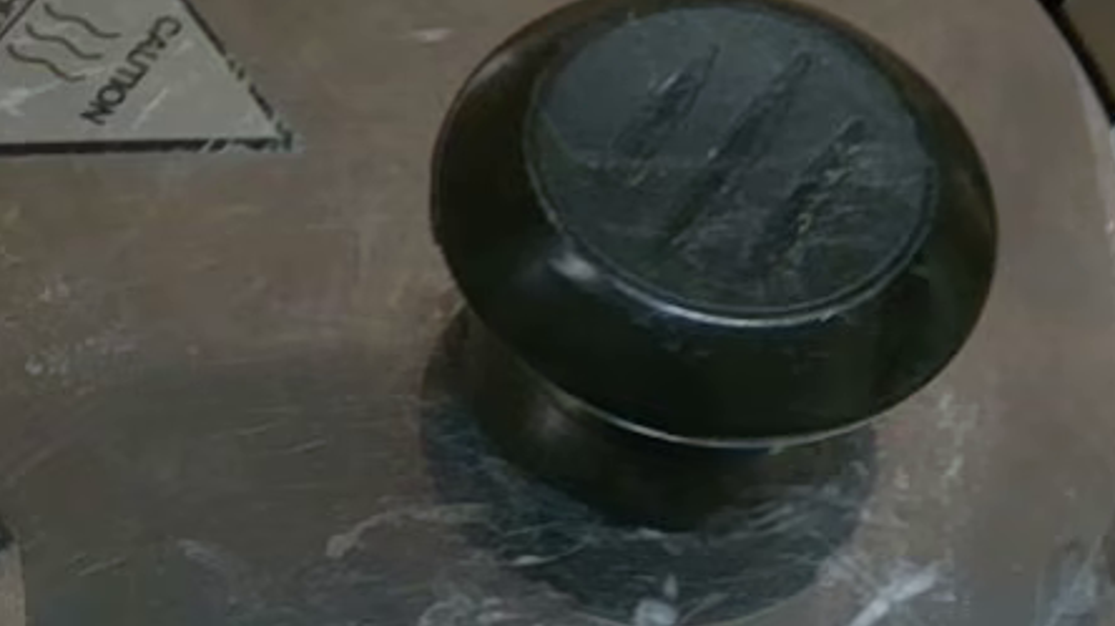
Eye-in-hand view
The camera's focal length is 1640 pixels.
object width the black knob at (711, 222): 0.04 meters
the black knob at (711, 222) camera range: 0.12 meters
